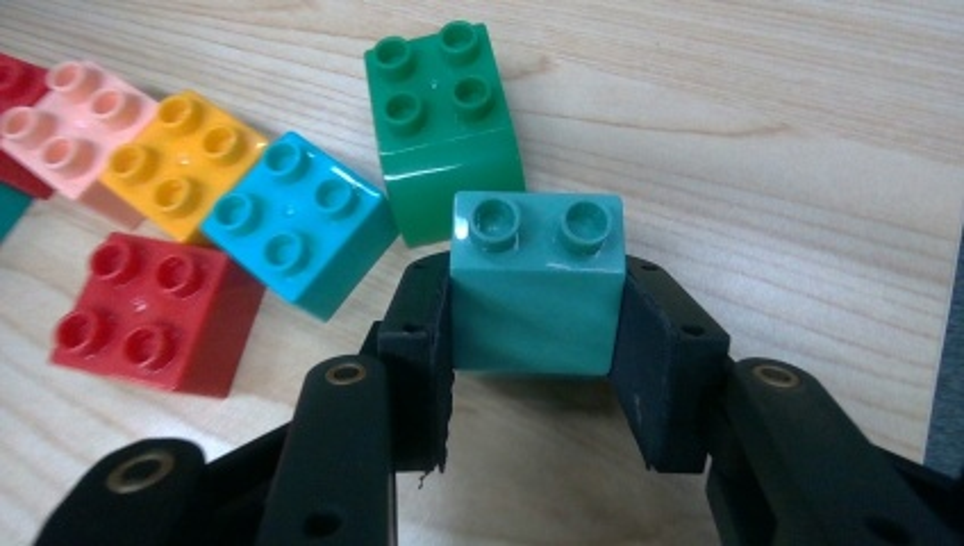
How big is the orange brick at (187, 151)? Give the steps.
Real span: about 3.1 cm
Edge pixels: (143, 214), (219, 108)
Apparent span = sqrt((219 - 143)^2 + (214 - 108)^2) = 130 px
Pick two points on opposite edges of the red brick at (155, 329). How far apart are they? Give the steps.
Real span: about 3.1 cm
Edge pixels: (142, 383), (176, 244)
Apparent span = sqrt((176 - 142)^2 + (383 - 244)^2) = 143 px
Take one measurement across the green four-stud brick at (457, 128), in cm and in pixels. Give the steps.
Real span: about 3.1 cm
Edge pixels: (378, 147), (509, 116)
Apparent span = sqrt((509 - 378)^2 + (147 - 116)^2) = 135 px
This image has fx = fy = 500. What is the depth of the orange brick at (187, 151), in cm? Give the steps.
Depth = focal length * real span / apparent span = 500 * 3.1 / 130 = 11.9 cm
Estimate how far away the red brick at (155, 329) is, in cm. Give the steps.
Depth = focal length * real span / apparent span = 500 * 3.1 / 143 = 10.8 cm
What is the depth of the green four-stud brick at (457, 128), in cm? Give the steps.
Depth = focal length * real span / apparent span = 500 * 3.1 / 135 = 11.5 cm
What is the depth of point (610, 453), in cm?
10.6
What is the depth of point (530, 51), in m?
0.142
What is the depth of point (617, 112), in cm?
13.3
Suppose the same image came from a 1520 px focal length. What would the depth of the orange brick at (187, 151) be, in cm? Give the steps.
Depth = focal length * real span / apparent span = 1520 * 3.1 / 130 = 36.2 cm
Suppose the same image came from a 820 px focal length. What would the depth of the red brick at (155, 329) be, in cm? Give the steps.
Depth = focal length * real span / apparent span = 820 * 3.1 / 143 = 17.8 cm
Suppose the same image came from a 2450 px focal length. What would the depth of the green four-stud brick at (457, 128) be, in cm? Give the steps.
Depth = focal length * real span / apparent span = 2450 * 3.1 / 135 = 56.3 cm
